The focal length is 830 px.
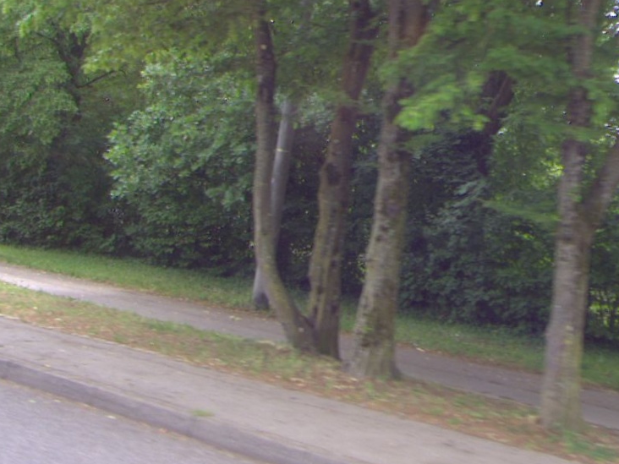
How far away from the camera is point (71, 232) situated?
74.4ft

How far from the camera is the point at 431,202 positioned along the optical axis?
18179 millimetres

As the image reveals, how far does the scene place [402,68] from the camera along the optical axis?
7416 millimetres

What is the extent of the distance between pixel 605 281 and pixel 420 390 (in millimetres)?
7933

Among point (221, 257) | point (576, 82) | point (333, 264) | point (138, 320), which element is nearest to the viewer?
point (576, 82)

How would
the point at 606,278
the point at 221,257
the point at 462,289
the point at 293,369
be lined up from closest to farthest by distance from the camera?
the point at 293,369
the point at 606,278
the point at 462,289
the point at 221,257

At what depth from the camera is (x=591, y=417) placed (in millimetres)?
8806

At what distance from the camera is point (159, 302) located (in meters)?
15.6

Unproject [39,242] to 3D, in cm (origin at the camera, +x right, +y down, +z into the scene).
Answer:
(-695, 28, 2284)

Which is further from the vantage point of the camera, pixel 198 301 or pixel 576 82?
pixel 198 301

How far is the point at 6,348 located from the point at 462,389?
194 inches

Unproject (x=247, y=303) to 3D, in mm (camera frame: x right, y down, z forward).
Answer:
(-1135, 1326, 16154)

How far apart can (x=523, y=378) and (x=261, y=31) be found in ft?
19.2

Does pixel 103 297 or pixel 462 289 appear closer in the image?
pixel 103 297

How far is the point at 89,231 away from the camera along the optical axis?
2294cm

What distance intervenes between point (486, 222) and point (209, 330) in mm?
6592

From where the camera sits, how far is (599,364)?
13.3m

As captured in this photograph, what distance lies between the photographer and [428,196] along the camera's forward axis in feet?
57.6

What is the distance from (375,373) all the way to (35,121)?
1585 centimetres

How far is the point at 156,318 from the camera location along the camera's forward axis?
12.7m

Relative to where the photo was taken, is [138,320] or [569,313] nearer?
[569,313]

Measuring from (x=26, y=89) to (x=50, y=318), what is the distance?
11.0m

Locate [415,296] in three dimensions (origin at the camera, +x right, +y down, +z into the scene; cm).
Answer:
(226, 131, 1748)
